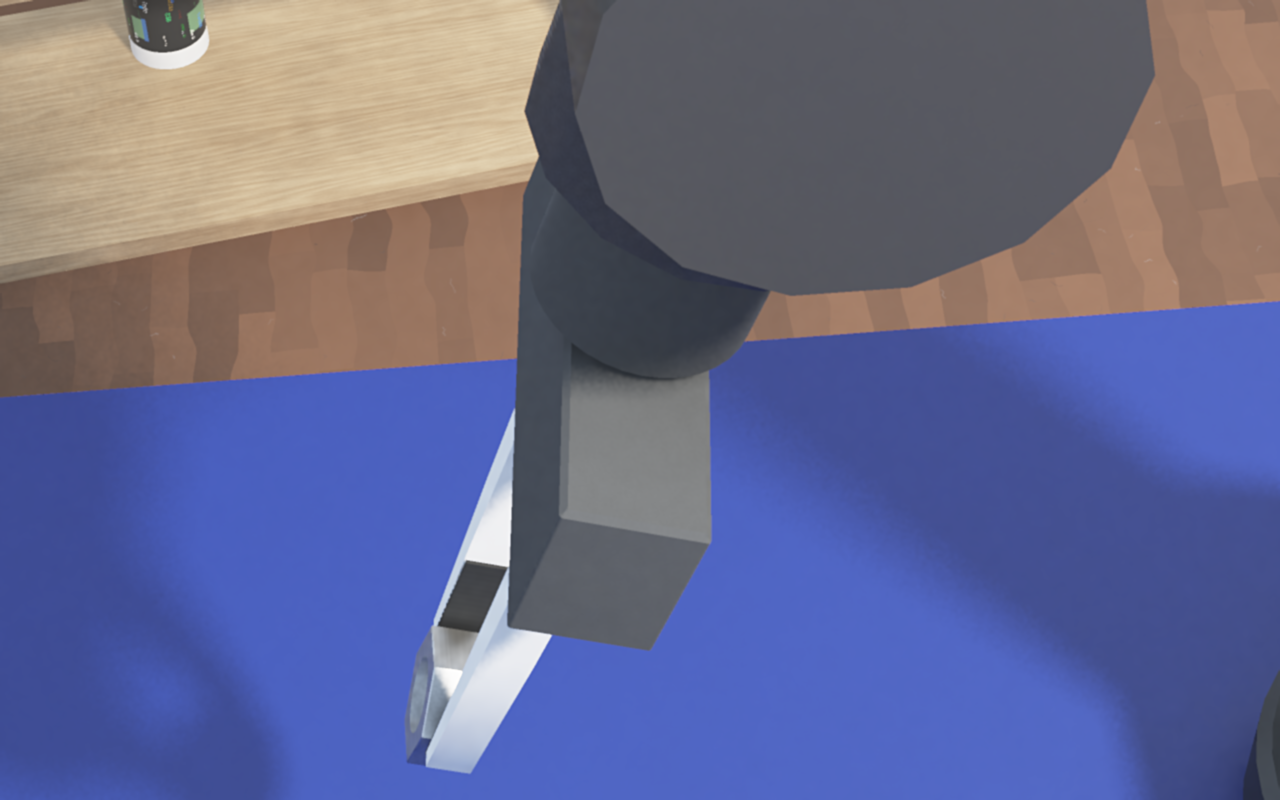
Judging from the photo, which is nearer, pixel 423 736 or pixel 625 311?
pixel 625 311

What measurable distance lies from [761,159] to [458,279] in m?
1.376

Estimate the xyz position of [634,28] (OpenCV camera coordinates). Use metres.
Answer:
(-0.001, -0.063, 0.483)

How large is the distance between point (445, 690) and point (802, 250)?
253mm

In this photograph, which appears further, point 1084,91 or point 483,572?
point 483,572

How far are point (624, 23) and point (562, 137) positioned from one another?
0.080 meters

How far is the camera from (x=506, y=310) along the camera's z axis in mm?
1859

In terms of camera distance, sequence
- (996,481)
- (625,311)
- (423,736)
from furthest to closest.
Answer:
(996,481) → (423,736) → (625,311)

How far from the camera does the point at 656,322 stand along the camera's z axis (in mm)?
596

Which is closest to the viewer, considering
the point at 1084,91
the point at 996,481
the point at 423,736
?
the point at 1084,91

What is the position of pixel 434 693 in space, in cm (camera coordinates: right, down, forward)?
(-5.3, 7.6, 74.4)

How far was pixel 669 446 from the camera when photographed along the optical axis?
0.604 m

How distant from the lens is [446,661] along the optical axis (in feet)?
2.452

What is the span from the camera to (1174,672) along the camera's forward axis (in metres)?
0.904

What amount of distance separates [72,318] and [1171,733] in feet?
3.663

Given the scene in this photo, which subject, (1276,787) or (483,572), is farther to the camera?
(1276,787)

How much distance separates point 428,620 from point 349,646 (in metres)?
0.027

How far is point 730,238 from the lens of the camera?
523mm

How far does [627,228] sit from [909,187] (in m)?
0.066

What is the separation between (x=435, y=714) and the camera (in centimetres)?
74.4

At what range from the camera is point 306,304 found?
1864mm

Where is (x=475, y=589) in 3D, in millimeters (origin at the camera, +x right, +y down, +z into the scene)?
(-43, 50, 751)

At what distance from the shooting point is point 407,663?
2.981ft
